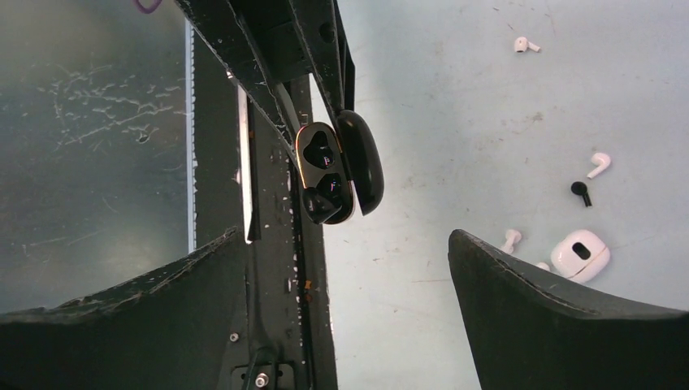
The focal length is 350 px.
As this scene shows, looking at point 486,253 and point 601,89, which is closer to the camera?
point 486,253

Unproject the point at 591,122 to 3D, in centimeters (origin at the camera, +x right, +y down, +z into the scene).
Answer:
(28.5, -8.5, 40.3)

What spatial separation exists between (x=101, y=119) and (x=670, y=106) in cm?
70.2

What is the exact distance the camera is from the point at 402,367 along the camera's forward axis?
0.372 meters

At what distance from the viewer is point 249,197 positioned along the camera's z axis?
1.379ft

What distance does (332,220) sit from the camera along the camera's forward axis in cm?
17.5

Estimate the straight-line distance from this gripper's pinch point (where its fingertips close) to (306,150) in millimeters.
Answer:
55

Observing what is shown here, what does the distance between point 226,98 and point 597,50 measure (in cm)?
46.3

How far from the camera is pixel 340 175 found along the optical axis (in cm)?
17.4

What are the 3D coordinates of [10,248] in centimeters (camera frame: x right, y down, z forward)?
(-42.6, 6.7, 43.7)

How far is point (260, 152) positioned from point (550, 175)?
1.121 ft

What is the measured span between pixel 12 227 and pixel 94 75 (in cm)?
22.4

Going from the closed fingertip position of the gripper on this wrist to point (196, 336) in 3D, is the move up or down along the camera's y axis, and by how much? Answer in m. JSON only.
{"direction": "down", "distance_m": 0.023}

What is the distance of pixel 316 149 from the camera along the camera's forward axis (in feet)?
0.593

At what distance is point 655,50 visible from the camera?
1.355 ft

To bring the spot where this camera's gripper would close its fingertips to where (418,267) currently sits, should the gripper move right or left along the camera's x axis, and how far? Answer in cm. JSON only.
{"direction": "right", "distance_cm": 8.0}

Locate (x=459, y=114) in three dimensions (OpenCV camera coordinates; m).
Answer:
(0.135, -0.097, 0.420)

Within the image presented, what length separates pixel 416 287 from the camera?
386 millimetres

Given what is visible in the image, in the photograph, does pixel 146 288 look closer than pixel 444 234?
Yes

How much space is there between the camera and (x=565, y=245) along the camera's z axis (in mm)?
362

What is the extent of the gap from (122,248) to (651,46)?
683mm

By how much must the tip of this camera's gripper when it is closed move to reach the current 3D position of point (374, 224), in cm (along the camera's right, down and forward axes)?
(3.2, 1.6, 25.4)

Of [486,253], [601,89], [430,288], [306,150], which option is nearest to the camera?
[486,253]

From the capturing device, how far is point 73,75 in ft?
1.569

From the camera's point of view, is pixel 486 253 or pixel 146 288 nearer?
pixel 146 288

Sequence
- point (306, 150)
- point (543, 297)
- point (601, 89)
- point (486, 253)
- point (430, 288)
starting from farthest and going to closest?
point (601, 89), point (430, 288), point (306, 150), point (486, 253), point (543, 297)

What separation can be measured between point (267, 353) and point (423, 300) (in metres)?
0.180
